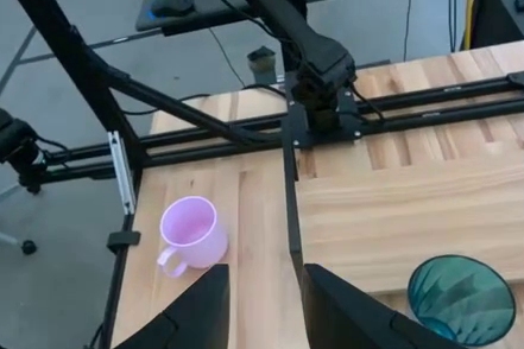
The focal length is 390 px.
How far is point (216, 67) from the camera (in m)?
2.35
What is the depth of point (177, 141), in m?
0.78
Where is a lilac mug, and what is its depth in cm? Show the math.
Position in the image: (204, 247)
Edges: (177, 200), (197, 267)
Apparent size = √((197 - 177)² + (267 - 200)²) = 70 px
True size ≈ 10.7 cm
Distance from the camera = focal length × true size / apparent size = 390 × 10.7 / 70 = 59.6 cm
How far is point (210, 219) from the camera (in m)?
0.58
